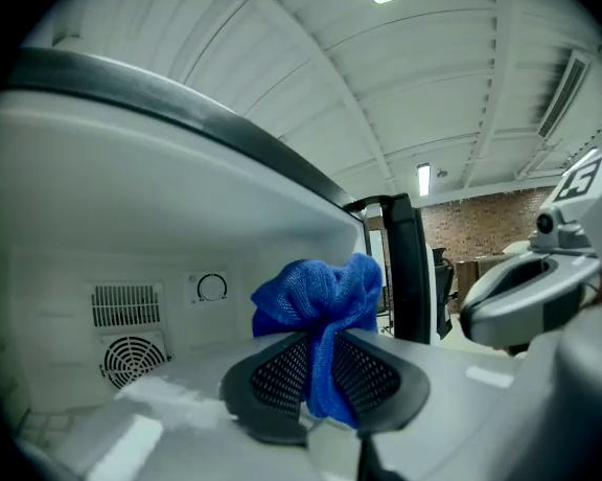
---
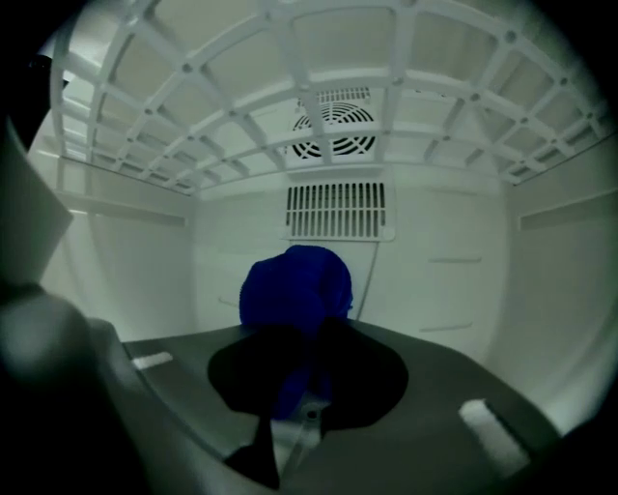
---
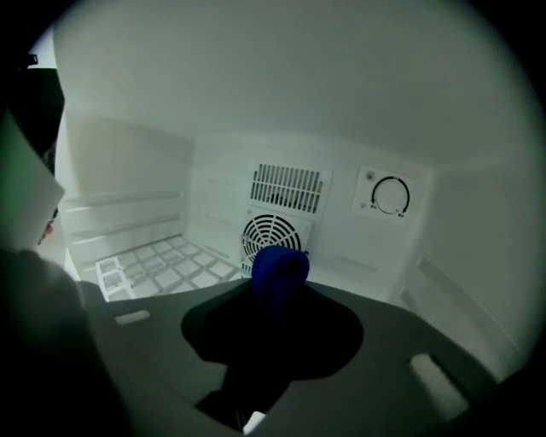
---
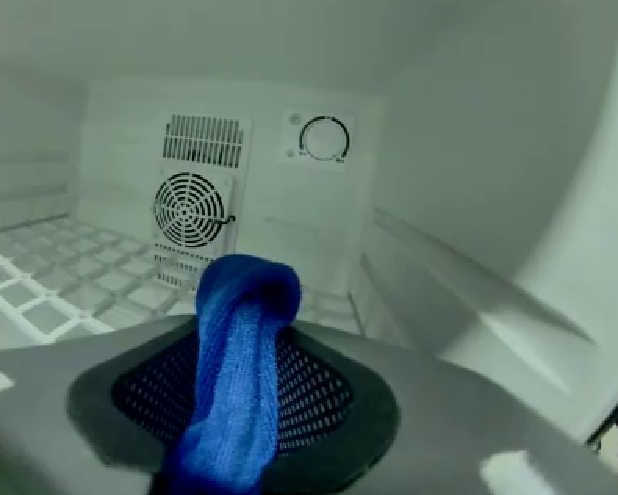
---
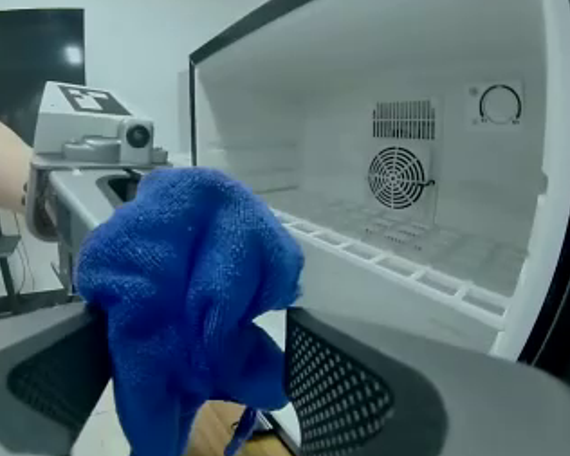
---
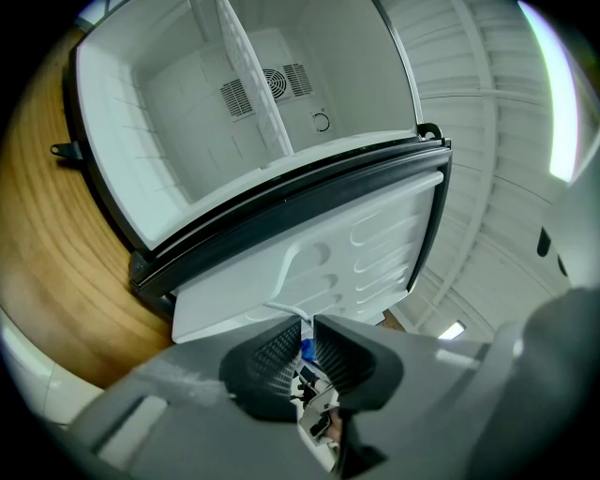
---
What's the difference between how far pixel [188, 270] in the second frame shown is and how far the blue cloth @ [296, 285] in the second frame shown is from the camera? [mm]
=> Roughly 60 millimeters farther from the camera.
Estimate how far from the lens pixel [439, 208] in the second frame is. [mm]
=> Its depth is about 99 millimeters.
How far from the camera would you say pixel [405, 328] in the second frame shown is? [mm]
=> The depth is 101 millimeters.
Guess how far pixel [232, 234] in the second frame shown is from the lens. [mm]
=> Roughly 148 millimeters from the viewpoint.
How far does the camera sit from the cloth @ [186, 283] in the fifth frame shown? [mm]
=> The camera is 79 millimeters from the cloth @ [186, 283] in the fifth frame shown.
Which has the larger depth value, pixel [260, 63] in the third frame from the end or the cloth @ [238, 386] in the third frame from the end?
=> Pixel [260, 63] in the third frame from the end sits farther back.
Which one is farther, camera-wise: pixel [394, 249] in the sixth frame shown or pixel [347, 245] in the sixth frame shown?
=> Pixel [394, 249] in the sixth frame shown.
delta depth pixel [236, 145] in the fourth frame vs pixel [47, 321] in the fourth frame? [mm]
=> Something like 123 millimeters.
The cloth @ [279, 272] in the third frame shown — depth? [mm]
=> The depth is 85 millimeters.
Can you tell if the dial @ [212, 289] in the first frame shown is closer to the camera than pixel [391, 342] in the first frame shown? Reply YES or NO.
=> NO.
